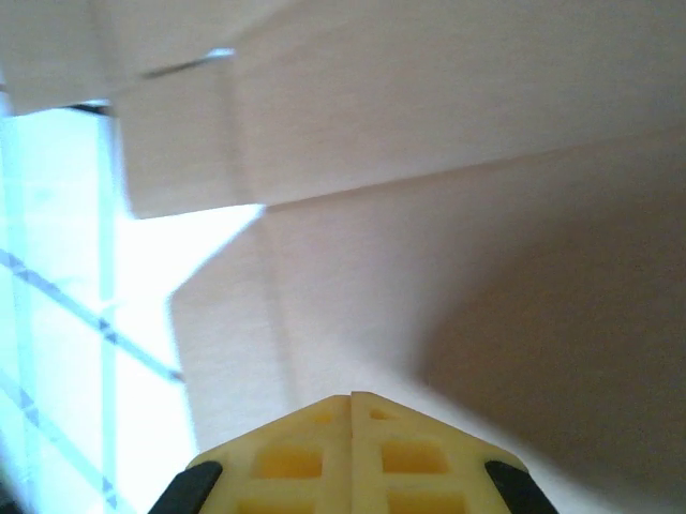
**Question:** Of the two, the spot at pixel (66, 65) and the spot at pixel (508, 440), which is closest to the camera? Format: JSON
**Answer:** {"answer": "spot at pixel (508, 440)"}

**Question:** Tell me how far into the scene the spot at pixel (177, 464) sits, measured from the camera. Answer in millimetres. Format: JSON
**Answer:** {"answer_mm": 186}

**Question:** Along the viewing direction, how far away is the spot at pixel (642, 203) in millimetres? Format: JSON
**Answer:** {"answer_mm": 77}

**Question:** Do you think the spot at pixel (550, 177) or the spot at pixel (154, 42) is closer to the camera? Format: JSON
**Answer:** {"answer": "spot at pixel (550, 177)"}

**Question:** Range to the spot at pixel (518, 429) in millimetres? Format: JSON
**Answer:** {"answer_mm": 97}

